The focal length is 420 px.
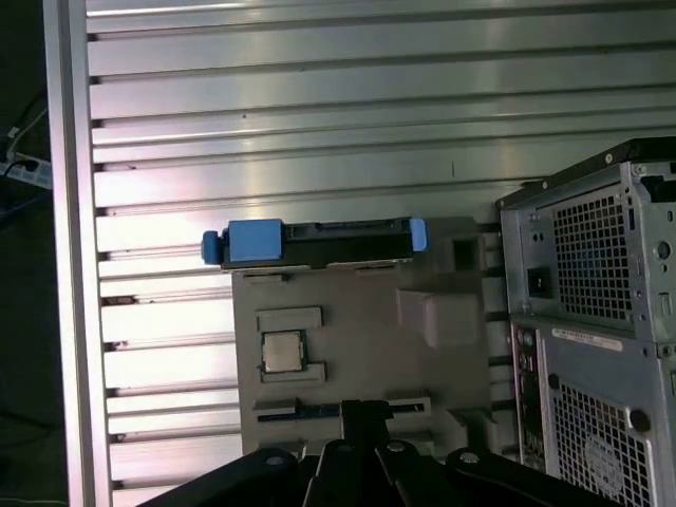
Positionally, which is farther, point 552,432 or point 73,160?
point 73,160

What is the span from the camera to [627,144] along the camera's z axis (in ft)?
0.690

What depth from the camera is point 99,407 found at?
363mm

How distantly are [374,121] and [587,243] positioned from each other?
0.204m

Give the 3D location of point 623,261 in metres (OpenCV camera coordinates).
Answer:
(0.166, 0.002, 0.239)

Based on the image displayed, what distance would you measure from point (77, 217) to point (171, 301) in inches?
4.52

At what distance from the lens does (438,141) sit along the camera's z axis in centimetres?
38.2

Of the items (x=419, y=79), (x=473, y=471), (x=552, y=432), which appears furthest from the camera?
(x=419, y=79)

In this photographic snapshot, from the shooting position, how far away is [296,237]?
21.8cm

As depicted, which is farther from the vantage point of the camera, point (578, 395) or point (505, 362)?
point (505, 362)

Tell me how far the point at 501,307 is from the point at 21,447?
4.520 feet

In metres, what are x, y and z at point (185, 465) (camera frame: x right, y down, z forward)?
(-0.131, 0.181, 0.363)

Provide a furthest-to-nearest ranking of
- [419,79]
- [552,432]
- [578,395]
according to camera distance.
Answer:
1. [419,79]
2. [552,432]
3. [578,395]

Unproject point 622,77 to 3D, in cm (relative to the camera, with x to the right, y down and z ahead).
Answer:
(26.9, -16.9, 38.8)

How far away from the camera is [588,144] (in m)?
0.385

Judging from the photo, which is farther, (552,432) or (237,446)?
(237,446)

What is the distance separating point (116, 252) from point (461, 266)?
11.77 inches

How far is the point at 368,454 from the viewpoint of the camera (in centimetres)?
11.9

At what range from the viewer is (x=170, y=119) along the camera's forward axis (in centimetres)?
37.8

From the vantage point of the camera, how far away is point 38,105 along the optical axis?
3.954 ft

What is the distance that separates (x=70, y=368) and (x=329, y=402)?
0.228m

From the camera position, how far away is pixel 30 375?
1.163 metres

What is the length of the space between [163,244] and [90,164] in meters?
0.098
